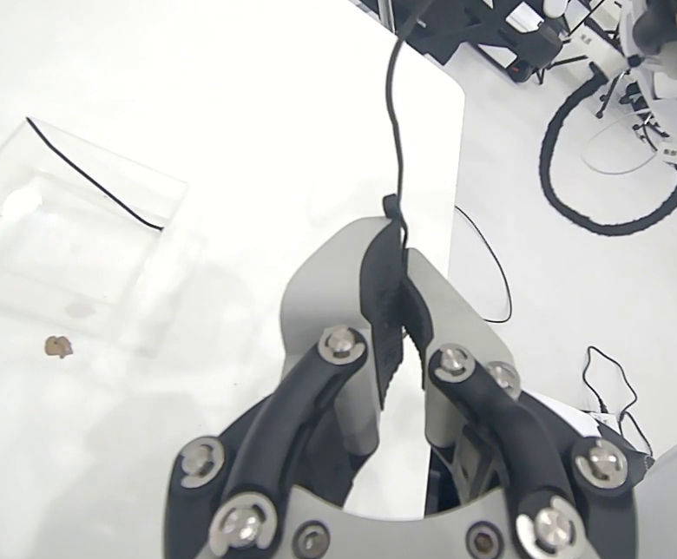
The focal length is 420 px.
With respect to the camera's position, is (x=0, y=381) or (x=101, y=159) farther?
(x=101, y=159)

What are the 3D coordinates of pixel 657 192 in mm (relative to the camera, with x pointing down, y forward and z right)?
(-625, 2662, 2307)

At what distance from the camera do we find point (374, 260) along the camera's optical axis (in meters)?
0.11

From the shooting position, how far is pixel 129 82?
339mm

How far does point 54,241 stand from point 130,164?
3.03 inches

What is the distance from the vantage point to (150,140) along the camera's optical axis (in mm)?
324

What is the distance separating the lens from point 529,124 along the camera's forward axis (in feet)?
7.53

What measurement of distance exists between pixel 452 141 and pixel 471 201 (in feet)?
4.24

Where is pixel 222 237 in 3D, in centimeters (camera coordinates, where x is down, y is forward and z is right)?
(-3.1, 31.1, -8.3)

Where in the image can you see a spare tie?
(100, 187)

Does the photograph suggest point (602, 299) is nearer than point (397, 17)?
No

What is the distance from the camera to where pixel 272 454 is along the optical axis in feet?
0.24

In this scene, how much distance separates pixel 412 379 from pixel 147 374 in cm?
17.3

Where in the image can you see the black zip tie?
(391, 79)

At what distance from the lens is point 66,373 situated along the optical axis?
0.774ft

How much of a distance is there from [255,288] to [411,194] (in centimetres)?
21.0

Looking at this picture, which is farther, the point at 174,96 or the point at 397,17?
the point at 397,17

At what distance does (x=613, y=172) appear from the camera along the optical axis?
2517 mm

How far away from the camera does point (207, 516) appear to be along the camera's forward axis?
7.0cm
